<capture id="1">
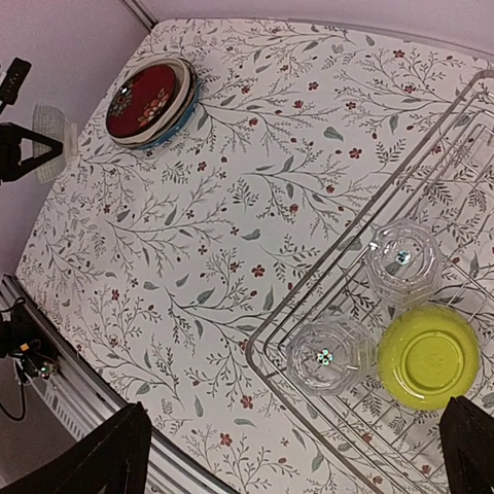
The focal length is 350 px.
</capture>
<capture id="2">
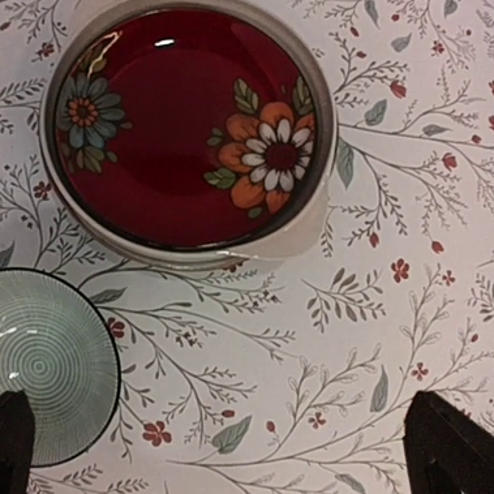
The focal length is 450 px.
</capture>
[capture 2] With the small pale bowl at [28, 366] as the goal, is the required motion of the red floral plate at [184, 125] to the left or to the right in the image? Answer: left
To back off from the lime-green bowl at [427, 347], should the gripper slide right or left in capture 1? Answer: left
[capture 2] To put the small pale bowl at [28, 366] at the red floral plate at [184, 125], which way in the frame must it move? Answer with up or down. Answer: up
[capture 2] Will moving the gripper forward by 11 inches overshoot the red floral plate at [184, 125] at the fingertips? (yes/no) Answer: yes
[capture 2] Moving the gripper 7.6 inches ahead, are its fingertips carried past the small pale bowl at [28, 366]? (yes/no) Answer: yes
